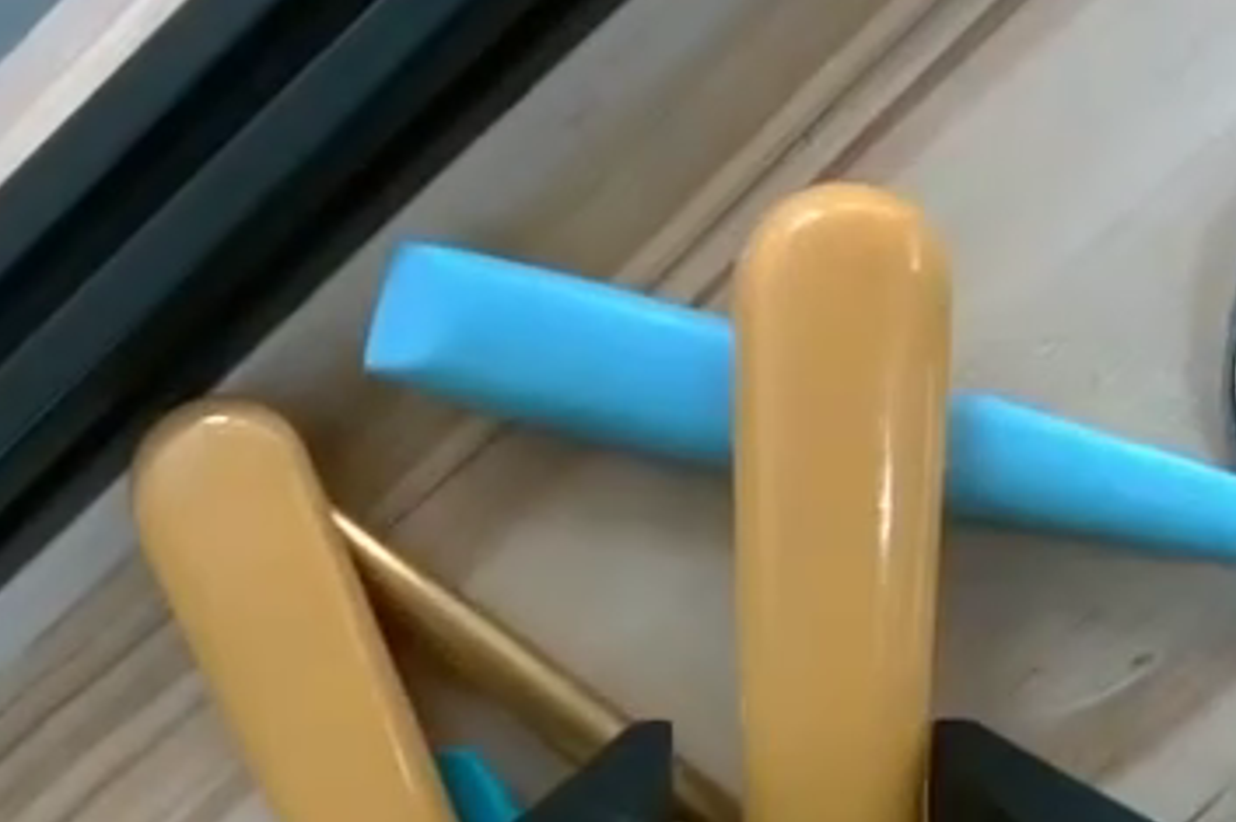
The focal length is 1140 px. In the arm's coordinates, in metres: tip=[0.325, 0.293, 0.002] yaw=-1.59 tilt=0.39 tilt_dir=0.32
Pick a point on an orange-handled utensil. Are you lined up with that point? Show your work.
Orange-handled utensil: pixel (831, 571)
Going straight down, the gripper lands at: (812, 776)
Offset right in the image ≈ 0.003 m
Offset up in the image ≈ 0.019 m
Image right, in the arm's axes = (cos(yaw), sin(yaw)) = (cos(-1.59), sin(-1.59)) = (-0.019, -1.000)
Image up, in the arm's axes = (-sin(yaw), cos(yaw)) = (1.000, -0.019)
Move = offset right × image right + offset up × image up = 0.003 × (-0.019, -1.000) + 0.019 × (1.000, -0.019) = (0.019, -0.003) m
Goal = tip + move = (0.325, 0.293) + (0.019, -0.003) = (0.344, 0.290) m
Length of the move = √(0.019² + (-0.003)²) = 0.019 m
Lined up (within 0.02 m)? 0.019 < 0.02, so yes
